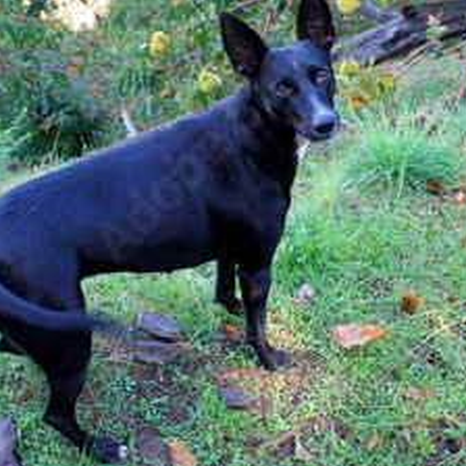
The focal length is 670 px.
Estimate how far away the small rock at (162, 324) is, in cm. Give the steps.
Edges: (136, 318), (183, 334)
Actual span ~ 19.1 cm
Apparent span = sqrt((183 - 136)**2 + (334 - 318)**2) = 50 px
Distance from the camera = focal length * actual span / apparent span = 670 * 19.1 / 50 = 255.9 cm
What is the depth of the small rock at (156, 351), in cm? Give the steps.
Edges: (132, 346), (186, 349)
Actual span ~ 19.8 cm
Apparent span = sqrt((186 - 132)**2 + (349 - 346)**2) = 54 px
Distance from the camera = focal length * actual span / apparent span = 670 * 19.8 / 54 = 245.7 cm
